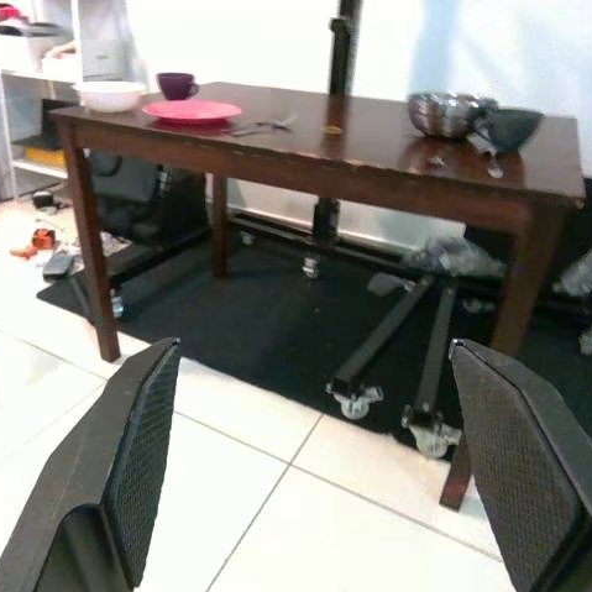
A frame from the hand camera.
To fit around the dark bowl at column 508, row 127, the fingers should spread 9.1 centimeters.
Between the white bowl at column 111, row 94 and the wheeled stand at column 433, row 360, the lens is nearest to the white bowl.
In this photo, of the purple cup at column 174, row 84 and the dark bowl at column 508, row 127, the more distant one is the purple cup.
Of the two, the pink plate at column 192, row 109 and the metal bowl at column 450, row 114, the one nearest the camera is the metal bowl.
